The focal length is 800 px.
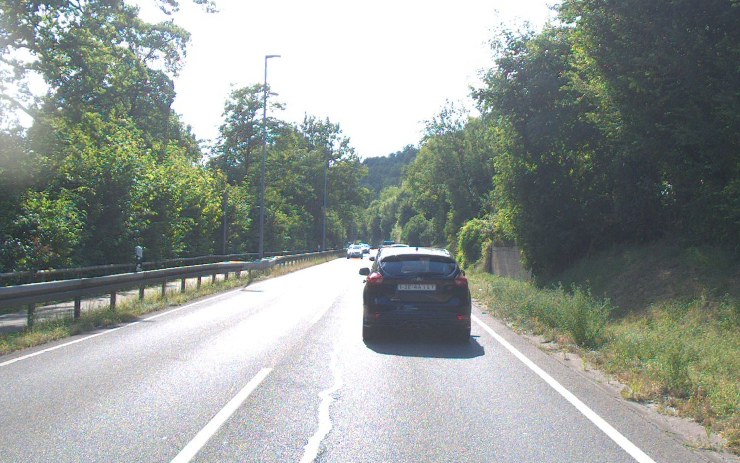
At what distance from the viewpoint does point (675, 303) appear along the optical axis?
13409 millimetres

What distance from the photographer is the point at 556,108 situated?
2282 cm

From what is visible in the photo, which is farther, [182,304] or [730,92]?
[182,304]

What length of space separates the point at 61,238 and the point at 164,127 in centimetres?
3212

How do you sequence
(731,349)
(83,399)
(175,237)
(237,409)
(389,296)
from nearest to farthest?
(237,409) < (83,399) < (731,349) < (389,296) < (175,237)

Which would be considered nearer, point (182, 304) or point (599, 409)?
point (599, 409)

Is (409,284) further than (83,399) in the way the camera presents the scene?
Yes

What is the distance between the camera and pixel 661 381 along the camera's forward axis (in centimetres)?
838

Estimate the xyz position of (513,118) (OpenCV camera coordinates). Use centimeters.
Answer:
(448, -335, 2483)

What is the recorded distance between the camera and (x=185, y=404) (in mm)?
7649

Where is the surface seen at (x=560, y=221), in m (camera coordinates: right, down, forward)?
(5.68, -0.30, 23.72)

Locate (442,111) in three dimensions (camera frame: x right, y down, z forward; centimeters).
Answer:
(578, -921, 6430)

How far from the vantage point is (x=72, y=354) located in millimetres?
11102

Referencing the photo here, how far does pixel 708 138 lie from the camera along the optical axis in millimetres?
13654

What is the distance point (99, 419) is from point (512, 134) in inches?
760

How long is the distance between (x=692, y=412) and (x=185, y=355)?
6630 mm

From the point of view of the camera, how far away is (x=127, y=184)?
27.0 m

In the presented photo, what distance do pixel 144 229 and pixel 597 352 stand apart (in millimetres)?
20504

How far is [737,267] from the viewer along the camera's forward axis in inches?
542

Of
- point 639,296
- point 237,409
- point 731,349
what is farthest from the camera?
point 639,296

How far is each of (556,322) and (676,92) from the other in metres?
4.34

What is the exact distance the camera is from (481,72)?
2474cm

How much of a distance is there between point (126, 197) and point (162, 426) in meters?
22.3
